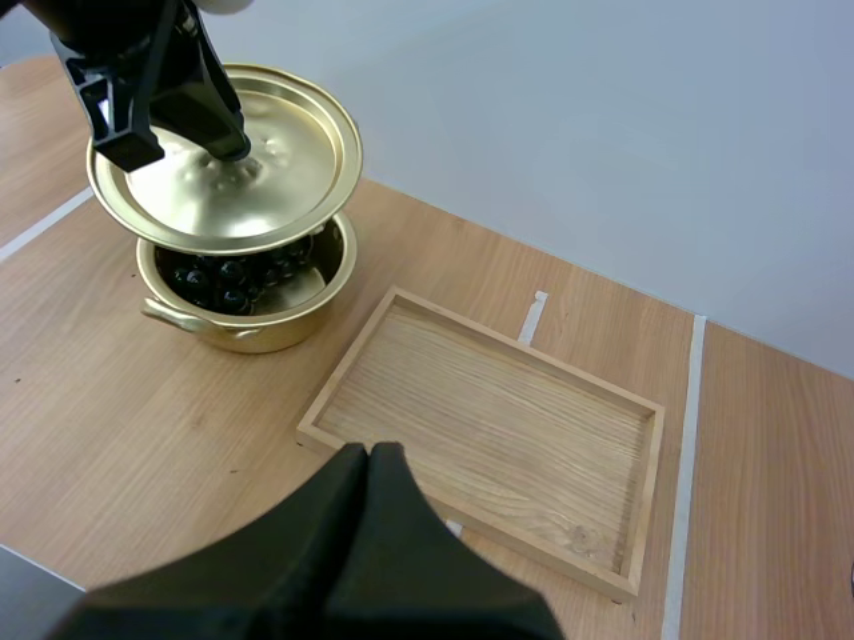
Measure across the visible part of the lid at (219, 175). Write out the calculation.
Real span ~ 16.7 cm
Edge pixels: (128, 228), (341, 105)
Span in pixels = sqrt((341 - 128)**2 + (228 - 105)**2) = 246 px
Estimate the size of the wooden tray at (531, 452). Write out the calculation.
Real span ~ 25.8 cm
Edge pixels: (344, 358), (650, 509)
Span in pixels = sqrt((650 - 344)**2 + (509 - 358)**2) = 341 px
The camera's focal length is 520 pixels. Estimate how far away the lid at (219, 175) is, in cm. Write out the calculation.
Depth = focal length * real span / span in pixels = 520 * 16.7 / 246 = 35.3 cm
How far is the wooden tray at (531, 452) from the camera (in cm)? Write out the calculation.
Depth = focal length * real span / span in pixels = 520 * 25.8 / 341 = 39.3 cm
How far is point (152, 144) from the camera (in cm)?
21.5
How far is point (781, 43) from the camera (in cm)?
34.7
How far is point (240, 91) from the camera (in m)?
0.371
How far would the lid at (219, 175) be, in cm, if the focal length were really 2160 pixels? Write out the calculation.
Depth = focal length * real span / span in pixels = 2160 * 16.7 / 246 = 146.6 cm
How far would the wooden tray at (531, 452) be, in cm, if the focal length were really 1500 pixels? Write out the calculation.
Depth = focal length * real span / span in pixels = 1500 * 25.8 / 341 = 113.5 cm
